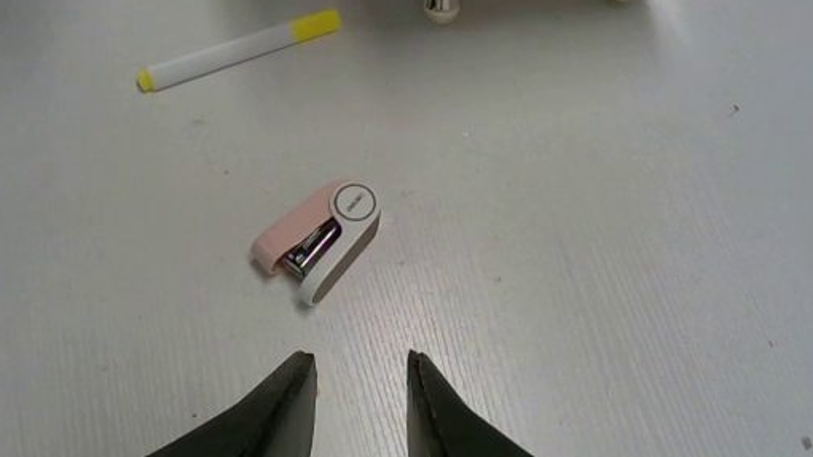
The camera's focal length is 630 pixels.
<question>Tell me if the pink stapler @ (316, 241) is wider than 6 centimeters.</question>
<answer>no</answer>
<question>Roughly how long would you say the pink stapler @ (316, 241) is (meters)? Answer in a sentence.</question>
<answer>The overall length of the pink stapler @ (316, 241) works out to 0.060 meters.</answer>
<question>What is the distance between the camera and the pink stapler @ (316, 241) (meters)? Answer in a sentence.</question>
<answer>In camera coordinates, the pink stapler @ (316, 241) has a depth of 0.314 meters.</answer>
